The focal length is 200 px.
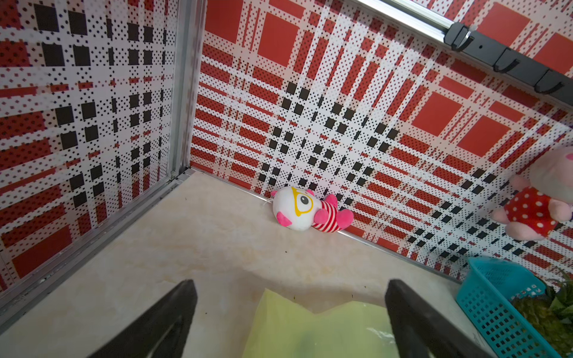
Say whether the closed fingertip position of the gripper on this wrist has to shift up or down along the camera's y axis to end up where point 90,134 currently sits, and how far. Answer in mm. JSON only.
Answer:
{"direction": "up", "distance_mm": 111}

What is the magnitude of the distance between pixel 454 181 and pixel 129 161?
73.1 centimetres

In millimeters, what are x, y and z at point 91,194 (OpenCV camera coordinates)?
(-339, 29, 344)

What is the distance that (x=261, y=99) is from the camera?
0.466 m

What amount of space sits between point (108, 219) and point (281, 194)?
350 millimetres

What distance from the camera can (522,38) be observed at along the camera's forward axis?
348 mm

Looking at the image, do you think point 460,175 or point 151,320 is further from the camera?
point 460,175

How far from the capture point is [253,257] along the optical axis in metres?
0.395

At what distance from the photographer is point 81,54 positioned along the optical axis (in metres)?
0.253

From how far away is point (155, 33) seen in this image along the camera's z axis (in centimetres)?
34.7

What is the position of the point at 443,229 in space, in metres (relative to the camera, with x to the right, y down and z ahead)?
(0.436, 0.138, 0.569)

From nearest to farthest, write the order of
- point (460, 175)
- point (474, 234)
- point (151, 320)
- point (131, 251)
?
point (151, 320) → point (131, 251) → point (460, 175) → point (474, 234)

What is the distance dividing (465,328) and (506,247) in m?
0.275

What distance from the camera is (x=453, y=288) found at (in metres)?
0.546

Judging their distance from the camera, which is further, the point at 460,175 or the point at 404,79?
the point at 460,175

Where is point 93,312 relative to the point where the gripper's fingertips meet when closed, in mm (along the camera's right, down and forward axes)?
(-247, 109, 157)

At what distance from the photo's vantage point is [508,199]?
0.494 meters

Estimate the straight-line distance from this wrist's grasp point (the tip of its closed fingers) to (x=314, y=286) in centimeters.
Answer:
33.7

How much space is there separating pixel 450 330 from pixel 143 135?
50.5 centimetres

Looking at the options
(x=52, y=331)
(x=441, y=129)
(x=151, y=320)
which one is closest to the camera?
(x=151, y=320)

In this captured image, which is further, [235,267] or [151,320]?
[235,267]

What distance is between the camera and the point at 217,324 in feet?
0.944

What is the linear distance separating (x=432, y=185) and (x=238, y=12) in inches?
22.69

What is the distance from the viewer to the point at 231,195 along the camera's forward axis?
1.682 feet

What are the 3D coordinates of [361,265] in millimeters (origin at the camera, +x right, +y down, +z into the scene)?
(174, 200, 484)

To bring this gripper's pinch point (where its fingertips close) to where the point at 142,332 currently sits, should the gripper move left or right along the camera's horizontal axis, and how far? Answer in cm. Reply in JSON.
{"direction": "left", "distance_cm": 4.7}

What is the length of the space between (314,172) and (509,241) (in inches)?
22.20
